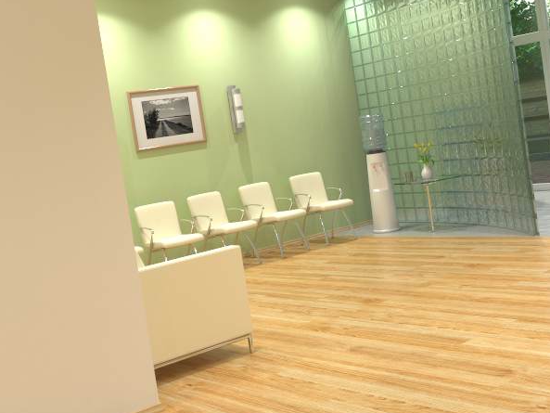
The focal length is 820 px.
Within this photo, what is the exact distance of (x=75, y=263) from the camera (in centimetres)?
434

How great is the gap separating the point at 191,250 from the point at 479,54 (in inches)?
157

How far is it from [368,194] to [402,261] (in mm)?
3382

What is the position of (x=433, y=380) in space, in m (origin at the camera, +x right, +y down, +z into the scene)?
(0.86, 0.94, 4.55)

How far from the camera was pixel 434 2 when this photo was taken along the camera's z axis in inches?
396

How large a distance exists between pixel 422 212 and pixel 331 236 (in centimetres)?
122

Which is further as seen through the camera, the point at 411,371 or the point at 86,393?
the point at 411,371

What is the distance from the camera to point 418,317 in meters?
5.97

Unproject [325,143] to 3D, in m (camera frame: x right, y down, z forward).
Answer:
(0.67, -0.85, 11.15)

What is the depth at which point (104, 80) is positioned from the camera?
4.48 m

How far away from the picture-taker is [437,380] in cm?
455

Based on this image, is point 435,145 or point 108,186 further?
point 435,145

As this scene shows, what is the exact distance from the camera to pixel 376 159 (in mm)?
10500

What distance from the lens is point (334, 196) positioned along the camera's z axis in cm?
1123

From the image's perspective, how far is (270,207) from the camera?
1022 centimetres

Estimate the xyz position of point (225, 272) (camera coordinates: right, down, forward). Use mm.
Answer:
(-330, 440, 5496)

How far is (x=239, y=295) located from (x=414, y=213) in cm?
592

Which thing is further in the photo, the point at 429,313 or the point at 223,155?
the point at 223,155

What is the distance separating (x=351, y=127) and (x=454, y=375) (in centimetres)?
717

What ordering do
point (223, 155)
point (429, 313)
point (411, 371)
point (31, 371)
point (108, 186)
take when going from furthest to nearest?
point (223, 155) → point (429, 313) → point (411, 371) → point (108, 186) → point (31, 371)

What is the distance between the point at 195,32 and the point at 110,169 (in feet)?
18.6

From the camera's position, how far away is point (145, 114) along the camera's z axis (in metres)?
9.36

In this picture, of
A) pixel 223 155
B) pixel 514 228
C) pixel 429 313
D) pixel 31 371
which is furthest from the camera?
pixel 223 155
